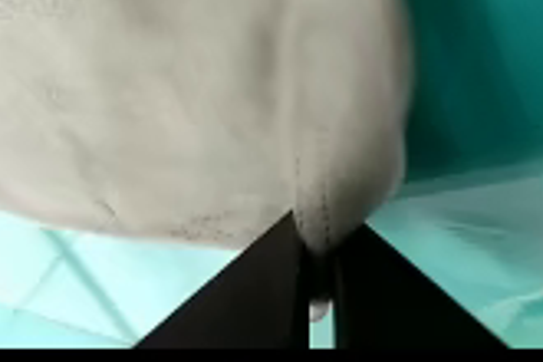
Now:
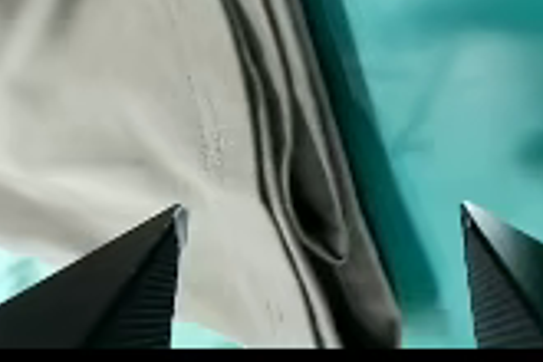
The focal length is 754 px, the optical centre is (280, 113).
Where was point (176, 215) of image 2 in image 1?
on the gripper
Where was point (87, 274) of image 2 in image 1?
on the gripper
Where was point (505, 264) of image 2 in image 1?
on the gripper
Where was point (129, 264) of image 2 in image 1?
on the gripper
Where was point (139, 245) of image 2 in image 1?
on the gripper
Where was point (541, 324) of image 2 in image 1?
on the gripper
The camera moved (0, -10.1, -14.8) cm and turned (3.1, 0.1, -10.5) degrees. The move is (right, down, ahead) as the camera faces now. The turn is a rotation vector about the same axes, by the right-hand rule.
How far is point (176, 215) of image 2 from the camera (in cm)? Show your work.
In image 1: it moves with the camera, so can't triangulate
Depth by eye ≈ 15.8 cm
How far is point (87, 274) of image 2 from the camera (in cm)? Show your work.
In image 1: it moves with the camera, so can't triangulate
Depth by eye ≈ 12.6 cm
